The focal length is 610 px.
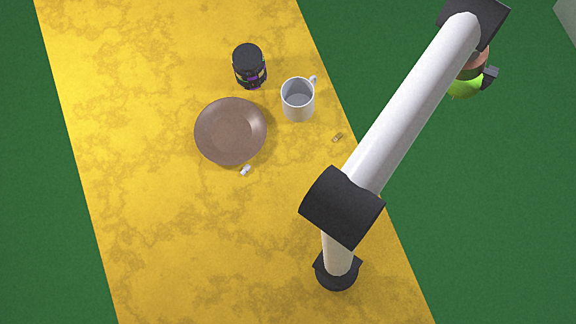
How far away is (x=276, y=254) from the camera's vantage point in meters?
1.558

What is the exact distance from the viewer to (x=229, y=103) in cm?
167.8

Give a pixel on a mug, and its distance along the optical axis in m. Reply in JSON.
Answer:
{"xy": [298, 96], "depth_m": 1.689}

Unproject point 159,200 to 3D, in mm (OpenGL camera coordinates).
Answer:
(-343, -101, -1617)

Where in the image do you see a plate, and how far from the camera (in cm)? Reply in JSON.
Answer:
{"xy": [230, 131], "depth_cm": 166.6}

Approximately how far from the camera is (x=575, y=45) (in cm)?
263.9

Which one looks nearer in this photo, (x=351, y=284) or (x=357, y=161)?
(x=357, y=161)

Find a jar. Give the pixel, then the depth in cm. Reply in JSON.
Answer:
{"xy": [249, 66], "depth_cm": 159.2}

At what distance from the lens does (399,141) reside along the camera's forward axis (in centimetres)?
86.5

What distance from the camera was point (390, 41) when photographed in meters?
2.696

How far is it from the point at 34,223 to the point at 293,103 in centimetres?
140.2

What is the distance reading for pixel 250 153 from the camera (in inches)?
64.07

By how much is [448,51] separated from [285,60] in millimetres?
837

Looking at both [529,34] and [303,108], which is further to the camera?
[529,34]

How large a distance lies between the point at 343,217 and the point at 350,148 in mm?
853

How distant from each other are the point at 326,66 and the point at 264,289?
138.1cm

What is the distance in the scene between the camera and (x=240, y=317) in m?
1.512

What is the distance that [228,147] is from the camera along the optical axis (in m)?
1.651

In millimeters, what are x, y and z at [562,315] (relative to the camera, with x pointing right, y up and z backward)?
(1037, -580, -2299)

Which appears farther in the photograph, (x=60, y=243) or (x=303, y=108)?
(x=60, y=243)
